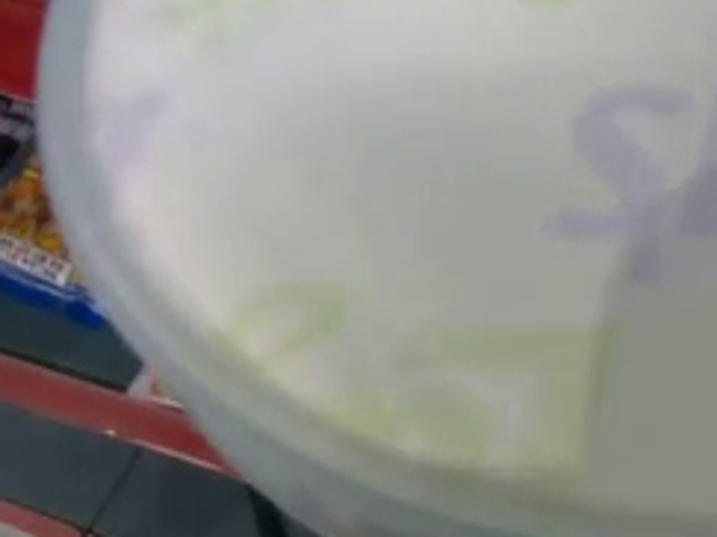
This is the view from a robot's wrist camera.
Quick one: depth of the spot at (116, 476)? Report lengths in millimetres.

1200

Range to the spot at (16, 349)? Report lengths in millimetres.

815

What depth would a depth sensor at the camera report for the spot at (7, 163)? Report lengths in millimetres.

908

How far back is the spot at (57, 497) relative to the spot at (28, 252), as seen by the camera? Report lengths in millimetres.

379

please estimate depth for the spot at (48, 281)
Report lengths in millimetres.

815

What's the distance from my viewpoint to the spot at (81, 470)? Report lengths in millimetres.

1214

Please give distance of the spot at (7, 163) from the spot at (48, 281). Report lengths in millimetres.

145

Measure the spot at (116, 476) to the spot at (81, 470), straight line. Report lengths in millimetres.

44

